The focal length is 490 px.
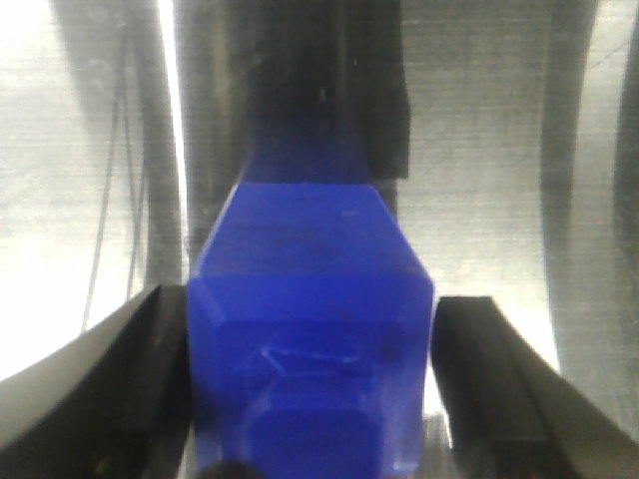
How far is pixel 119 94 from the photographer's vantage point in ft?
0.476

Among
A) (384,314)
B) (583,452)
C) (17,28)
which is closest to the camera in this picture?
(583,452)

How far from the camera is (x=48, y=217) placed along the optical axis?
0.156 metres

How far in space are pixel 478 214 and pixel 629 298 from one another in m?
0.061

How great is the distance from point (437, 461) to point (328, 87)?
0.459 feet

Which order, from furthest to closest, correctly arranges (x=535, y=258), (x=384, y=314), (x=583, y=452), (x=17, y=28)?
(x=535, y=258)
(x=17, y=28)
(x=384, y=314)
(x=583, y=452)

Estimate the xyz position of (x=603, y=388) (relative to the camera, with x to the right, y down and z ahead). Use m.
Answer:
(0.105, 0.061, 0.177)

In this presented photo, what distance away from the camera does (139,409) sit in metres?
0.078

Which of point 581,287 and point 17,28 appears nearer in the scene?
point 17,28

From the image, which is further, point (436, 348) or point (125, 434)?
point (436, 348)

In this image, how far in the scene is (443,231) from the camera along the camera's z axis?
159 millimetres

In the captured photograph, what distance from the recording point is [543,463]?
67 millimetres

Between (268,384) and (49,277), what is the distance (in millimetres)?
112

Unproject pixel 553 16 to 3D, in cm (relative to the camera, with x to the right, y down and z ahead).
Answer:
(6.9, -5.7, 14.0)

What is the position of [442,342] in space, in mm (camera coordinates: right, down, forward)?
(28, 26, 102)

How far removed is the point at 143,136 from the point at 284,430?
3.91 inches

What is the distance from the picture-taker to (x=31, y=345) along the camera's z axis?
169 mm

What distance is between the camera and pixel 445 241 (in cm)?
16.0

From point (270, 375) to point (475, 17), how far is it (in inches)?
4.46

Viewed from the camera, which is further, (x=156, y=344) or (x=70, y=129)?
(x=70, y=129)

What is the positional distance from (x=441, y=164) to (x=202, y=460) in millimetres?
104

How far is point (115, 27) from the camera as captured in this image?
0.459 feet

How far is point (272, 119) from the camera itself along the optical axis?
0.482 ft
